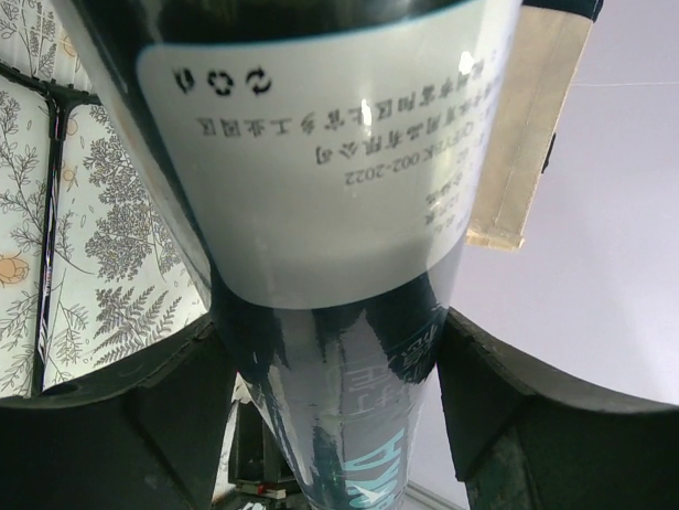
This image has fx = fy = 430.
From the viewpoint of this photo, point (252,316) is 0.090 m away.
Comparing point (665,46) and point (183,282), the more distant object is point (665,46).
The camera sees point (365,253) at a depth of 0.079 m.
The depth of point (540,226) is 0.682 m.
